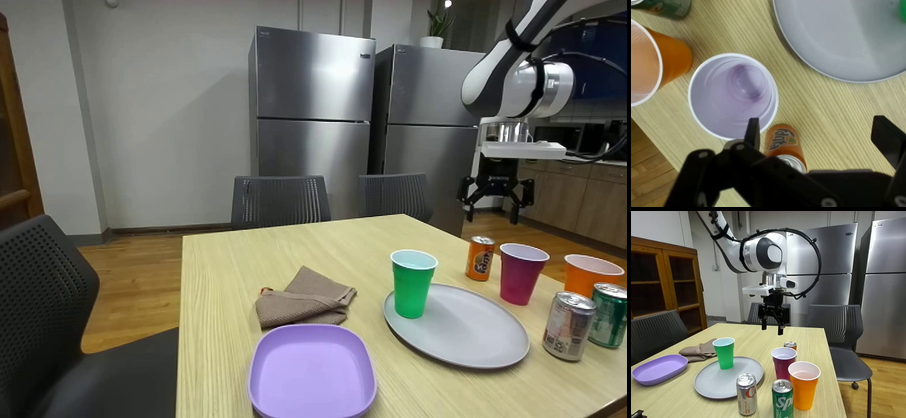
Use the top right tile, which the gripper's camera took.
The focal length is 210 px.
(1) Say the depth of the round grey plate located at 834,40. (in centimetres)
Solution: 30.9 centimeters
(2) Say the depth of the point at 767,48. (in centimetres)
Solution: 31.7 centimeters
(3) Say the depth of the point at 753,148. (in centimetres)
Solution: 11.7 centimeters
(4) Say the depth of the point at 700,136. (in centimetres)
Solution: 35.7 centimeters
